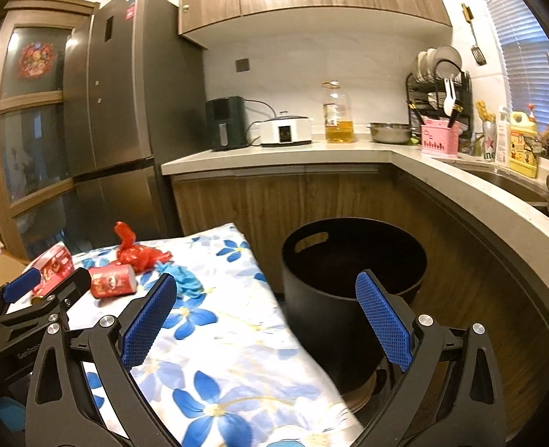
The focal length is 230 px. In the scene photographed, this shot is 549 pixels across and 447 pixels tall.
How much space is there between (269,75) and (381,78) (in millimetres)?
699

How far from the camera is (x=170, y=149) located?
95.4cm

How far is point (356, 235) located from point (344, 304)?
216mm

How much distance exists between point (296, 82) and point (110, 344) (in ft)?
4.643

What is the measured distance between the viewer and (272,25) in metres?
0.864

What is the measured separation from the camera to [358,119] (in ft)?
3.836

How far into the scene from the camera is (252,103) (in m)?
1.229

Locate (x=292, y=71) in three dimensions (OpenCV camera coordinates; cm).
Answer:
(11.9, -91.0, 111.5)

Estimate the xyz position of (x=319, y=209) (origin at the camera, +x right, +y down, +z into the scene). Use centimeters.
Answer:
(18.0, -5.6, 87.8)

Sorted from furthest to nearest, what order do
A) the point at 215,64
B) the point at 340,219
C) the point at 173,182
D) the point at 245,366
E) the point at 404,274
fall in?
1. the point at 215,64
2. the point at 173,182
3. the point at 340,219
4. the point at 404,274
5. the point at 245,366

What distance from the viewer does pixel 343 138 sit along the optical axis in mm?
1041

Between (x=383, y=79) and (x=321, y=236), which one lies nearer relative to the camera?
(x=321, y=236)

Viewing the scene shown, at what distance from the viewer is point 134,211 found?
892 millimetres

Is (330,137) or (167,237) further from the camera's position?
(330,137)

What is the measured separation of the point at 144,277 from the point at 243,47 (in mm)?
1416

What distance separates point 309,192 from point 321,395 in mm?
748

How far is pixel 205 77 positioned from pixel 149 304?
1549mm

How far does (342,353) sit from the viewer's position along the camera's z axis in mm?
258

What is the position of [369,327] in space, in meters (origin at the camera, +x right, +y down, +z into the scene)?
(0.114, 0.125, 0.228)

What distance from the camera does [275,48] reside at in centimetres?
106.1

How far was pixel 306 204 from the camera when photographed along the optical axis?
0.879m

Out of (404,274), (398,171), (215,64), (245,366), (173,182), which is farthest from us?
(215,64)

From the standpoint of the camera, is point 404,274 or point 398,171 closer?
point 404,274
